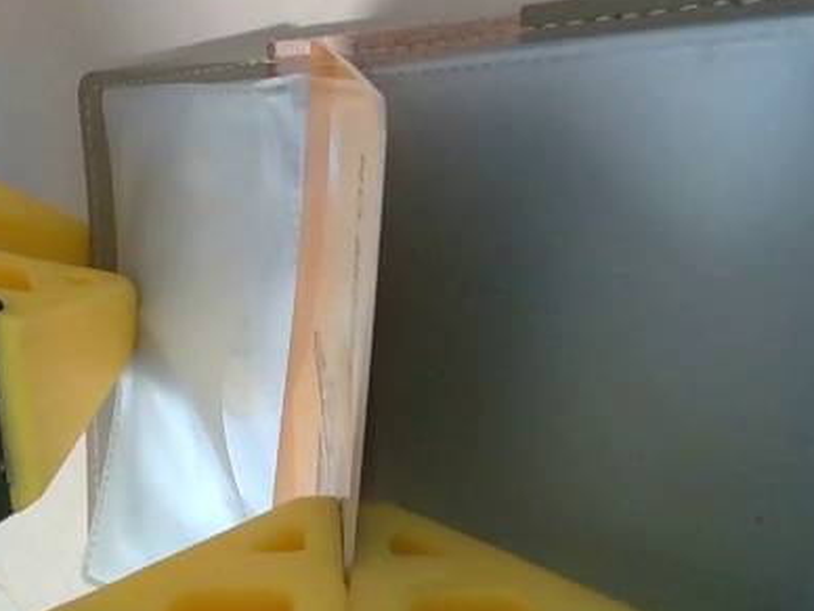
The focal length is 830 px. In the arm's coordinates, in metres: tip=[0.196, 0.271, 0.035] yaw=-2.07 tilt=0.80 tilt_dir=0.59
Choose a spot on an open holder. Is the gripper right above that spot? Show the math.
Open holder: at (617, 374)
Going straight down, the gripper lands at: (473, 478)
Offset right in the image ≈ 0.019 m
Offset up in the image ≈ 0.019 m
Image right, in the arm's axes = (cos(yaw), sin(yaw)) = (cos(-2.07), sin(-2.07)) = (-0.479, -0.878)
Image up, in the arm's axes = (-sin(yaw), cos(yaw)) = (0.878, -0.479)
Move = offset right * image right + offset up * image up = 0.019 * (-0.479, -0.878) + 0.019 * (0.878, -0.479) = (0.008, -0.026) m
Goal = tip + move = (0.196, 0.271) + (0.008, -0.026) = (0.204, 0.245) m
Distance to move = sqrt(0.008^2 + (-0.026)^2) = 0.027 m
Lined up (within 0.02 m)? 0.027 >= 0.02, so no
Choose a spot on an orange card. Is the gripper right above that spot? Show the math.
Orange card: at (328, 311)
Going straight down, the gripper lands at: (473, 478)
Offset right in the image ≈ -0.018 m
Offset up in the image ≈ 0.022 m
Image right, in the arm's axes = (cos(yaw), sin(yaw)) = (cos(-2.07), sin(-2.07)) = (-0.479, -0.878)
Image up, in the arm's axes = (-sin(yaw), cos(yaw)) = (0.878, -0.479)
Move = offset right * image right + offset up * image up = -0.018 * (-0.479, -0.878) + 0.022 * (0.878, -0.479) = (0.028, 0.005) m
Goal = tip + move = (0.196, 0.271) + (0.028, 0.005) = (0.224, 0.276) m
Distance to move = sqrt(0.028^2 + 0.005^2) = 0.028 m
Lined up (within 0.02 m)? 0.028 >= 0.02, so no
